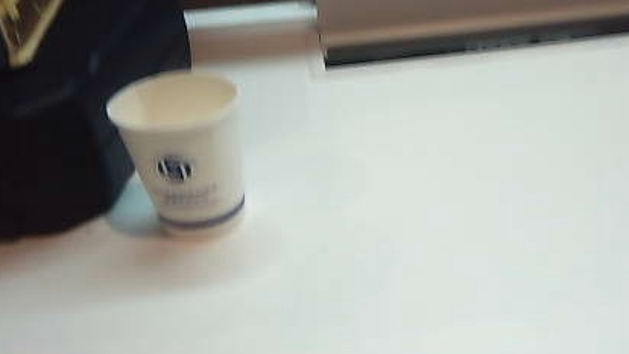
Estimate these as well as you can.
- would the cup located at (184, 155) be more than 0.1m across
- Nope
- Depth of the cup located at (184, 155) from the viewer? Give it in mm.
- The camera is 385mm from the cup located at (184, 155).
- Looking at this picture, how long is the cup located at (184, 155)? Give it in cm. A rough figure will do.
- Approximately 10cm.
